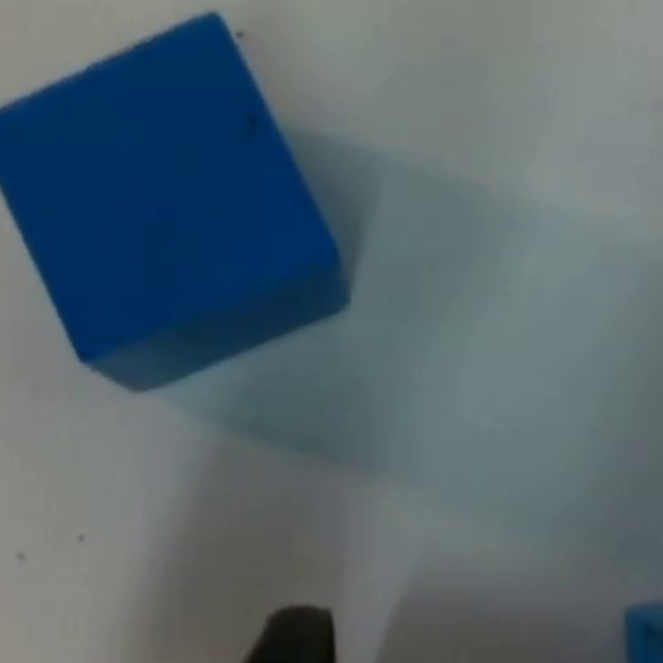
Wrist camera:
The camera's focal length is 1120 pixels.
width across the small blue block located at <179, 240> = 2.8 centimetres
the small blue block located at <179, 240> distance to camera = 11.3 centimetres
